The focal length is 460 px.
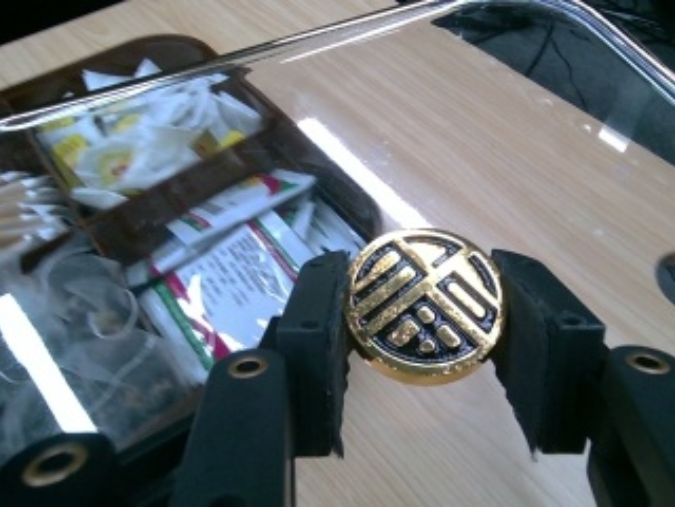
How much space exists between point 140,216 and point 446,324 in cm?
23.0

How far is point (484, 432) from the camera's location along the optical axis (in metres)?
0.235

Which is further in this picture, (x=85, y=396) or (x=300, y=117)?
(x=300, y=117)

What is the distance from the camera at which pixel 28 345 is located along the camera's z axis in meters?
0.217

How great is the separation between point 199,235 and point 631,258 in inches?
10.64

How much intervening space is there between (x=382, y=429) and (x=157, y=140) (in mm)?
218

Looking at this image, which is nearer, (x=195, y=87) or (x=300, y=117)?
(x=195, y=87)

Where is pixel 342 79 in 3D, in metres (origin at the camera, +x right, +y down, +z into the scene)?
(0.005, -0.152, 0.402)

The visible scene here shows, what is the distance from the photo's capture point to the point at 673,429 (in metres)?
0.051

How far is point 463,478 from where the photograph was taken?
224mm

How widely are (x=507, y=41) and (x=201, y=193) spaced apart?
158.0cm

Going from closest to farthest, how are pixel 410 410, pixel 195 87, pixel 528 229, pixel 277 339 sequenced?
pixel 277 339
pixel 410 410
pixel 528 229
pixel 195 87

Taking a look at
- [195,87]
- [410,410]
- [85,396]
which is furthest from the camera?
[195,87]

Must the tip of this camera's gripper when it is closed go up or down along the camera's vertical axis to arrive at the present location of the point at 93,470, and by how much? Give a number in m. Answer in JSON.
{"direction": "down", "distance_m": 0.019}

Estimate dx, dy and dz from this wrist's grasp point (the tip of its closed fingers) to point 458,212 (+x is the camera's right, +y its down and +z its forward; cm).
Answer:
(6.6, -3.5, 20.4)

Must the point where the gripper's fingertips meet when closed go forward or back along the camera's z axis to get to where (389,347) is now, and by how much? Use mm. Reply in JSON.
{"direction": "back", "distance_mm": 25}

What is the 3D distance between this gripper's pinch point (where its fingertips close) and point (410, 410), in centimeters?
15.5

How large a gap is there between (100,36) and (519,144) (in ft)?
1.308

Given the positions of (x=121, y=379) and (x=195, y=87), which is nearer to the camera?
(x=121, y=379)

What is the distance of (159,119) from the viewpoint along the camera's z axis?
0.304m

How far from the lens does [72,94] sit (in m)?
0.326

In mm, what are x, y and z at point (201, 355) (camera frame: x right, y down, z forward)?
(-62, 47, 218)

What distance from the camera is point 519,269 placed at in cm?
8.8

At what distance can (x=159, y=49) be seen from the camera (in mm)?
343

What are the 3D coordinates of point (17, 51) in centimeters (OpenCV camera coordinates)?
(-28.9, -18.4, 44.4)

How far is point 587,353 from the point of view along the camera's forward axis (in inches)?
2.68

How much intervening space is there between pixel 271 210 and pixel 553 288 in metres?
0.193
